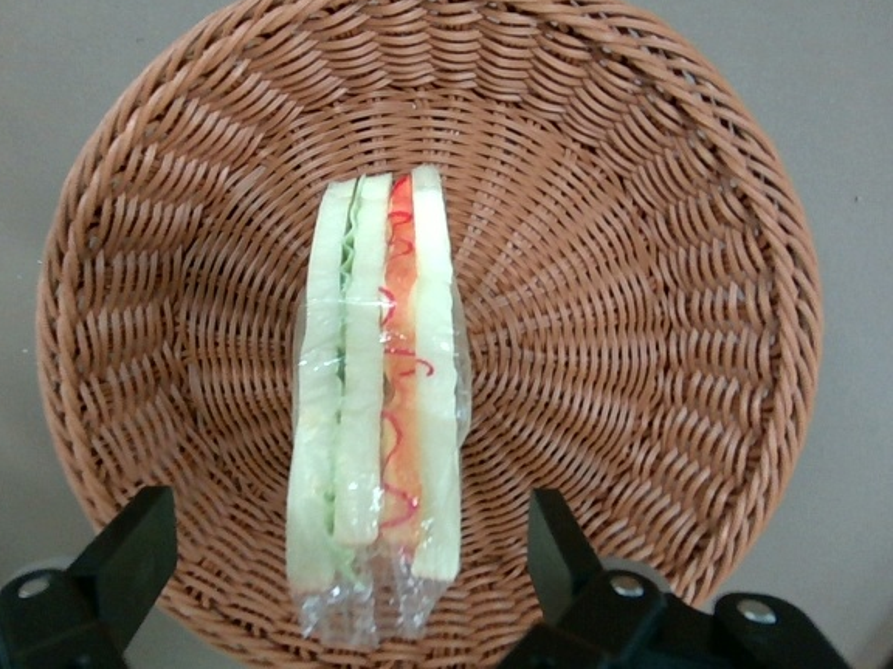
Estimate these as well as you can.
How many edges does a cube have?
Twelve edges
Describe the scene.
A sandwich in clear plastic wrap lies in a round, brown wicker basket on a grey surface. It has pale bread with green and orange-red layers between the slices. Two black gripper fingers reach in from the bottom of the view.
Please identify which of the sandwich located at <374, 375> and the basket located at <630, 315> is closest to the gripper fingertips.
the sandwich
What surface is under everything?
A plain grey surface
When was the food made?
I can't tell from the photo when it was made.
